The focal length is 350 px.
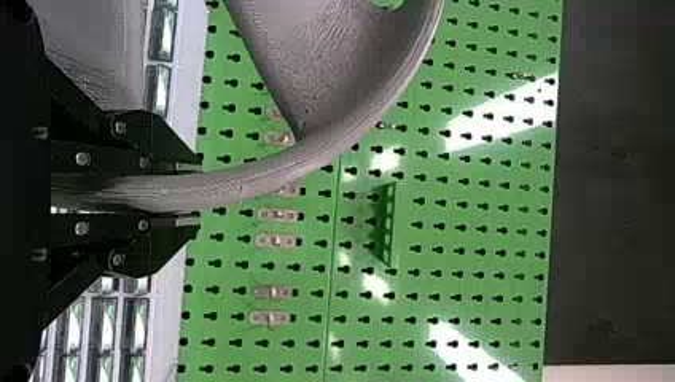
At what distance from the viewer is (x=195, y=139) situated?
0.635m

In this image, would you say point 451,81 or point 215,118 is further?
point 451,81

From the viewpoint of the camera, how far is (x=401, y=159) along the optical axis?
71.6cm

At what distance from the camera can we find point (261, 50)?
0.155m

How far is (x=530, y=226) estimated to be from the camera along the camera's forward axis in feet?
2.501

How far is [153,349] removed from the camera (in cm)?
49.9

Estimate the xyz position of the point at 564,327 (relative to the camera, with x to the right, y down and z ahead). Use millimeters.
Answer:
(568, 335, 857)

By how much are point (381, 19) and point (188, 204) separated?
0.429ft

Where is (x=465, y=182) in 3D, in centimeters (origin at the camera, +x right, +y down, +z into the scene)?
(27.6, -2.6, 75.0)

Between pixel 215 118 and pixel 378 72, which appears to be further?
pixel 215 118

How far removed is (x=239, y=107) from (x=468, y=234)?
0.541 m

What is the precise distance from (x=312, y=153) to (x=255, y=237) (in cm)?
55.1

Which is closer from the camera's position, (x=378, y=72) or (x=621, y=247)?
(x=378, y=72)

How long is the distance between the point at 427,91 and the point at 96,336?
0.719 metres

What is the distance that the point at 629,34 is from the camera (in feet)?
2.935

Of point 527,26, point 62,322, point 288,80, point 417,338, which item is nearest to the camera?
point 288,80

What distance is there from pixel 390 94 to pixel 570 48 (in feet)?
3.171

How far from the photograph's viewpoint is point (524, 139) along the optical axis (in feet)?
2.511

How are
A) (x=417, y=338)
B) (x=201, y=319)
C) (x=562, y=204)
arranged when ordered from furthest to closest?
(x=562, y=204), (x=417, y=338), (x=201, y=319)

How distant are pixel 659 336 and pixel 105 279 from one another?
1.277m

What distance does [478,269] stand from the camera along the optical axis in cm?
73.9

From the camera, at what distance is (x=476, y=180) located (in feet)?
2.438

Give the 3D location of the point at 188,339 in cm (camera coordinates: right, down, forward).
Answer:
(-28.1, 27.2, 63.8)
